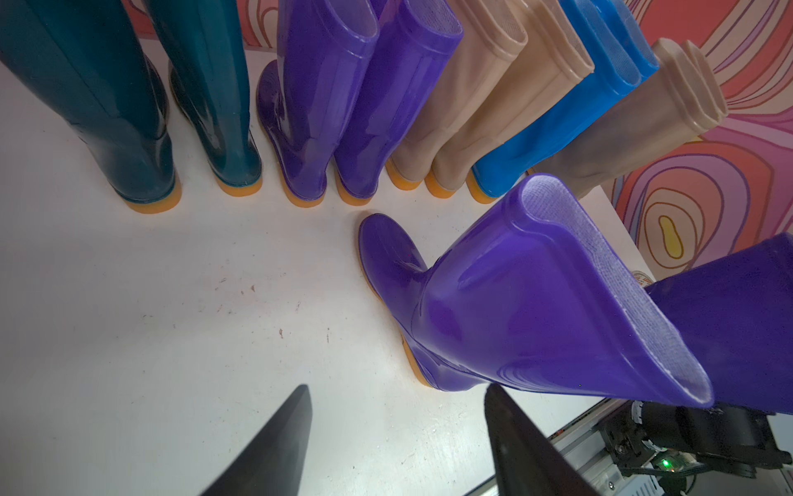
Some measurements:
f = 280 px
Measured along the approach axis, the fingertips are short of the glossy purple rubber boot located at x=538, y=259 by 95mm.
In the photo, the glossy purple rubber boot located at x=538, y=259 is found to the right of the gripper.
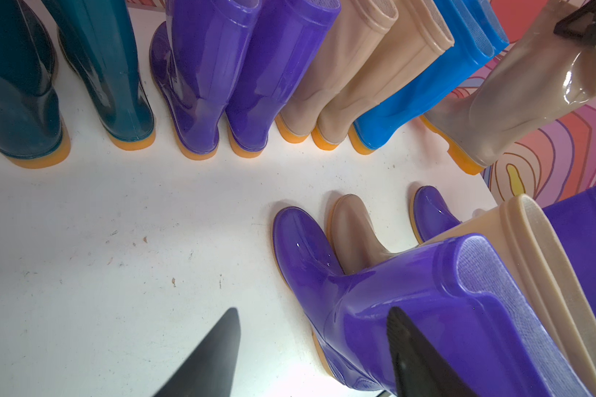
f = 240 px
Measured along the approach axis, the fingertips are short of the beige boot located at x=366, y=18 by 240mm.
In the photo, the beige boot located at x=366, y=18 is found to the right of the gripper.
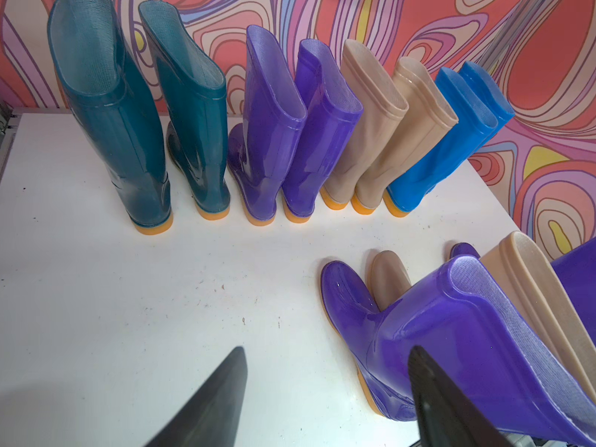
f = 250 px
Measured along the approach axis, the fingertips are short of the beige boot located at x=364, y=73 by 358mm.
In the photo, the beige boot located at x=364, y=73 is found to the right of the gripper.
